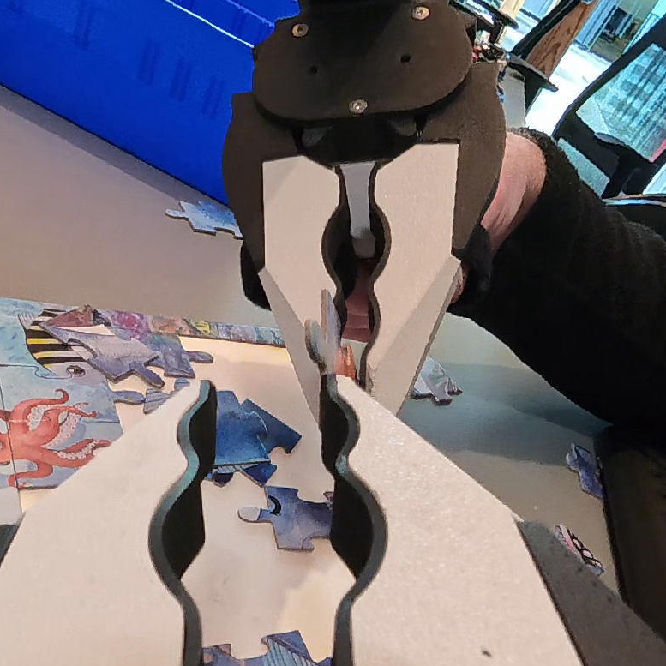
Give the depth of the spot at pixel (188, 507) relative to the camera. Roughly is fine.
10 centimeters.
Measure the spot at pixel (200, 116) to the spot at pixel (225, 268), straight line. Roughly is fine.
11 centimeters.
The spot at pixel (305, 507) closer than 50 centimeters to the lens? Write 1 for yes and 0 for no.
1
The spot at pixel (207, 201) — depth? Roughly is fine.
51 centimeters.
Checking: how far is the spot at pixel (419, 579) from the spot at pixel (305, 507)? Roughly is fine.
23 centimeters.
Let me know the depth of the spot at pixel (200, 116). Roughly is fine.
49 centimeters.
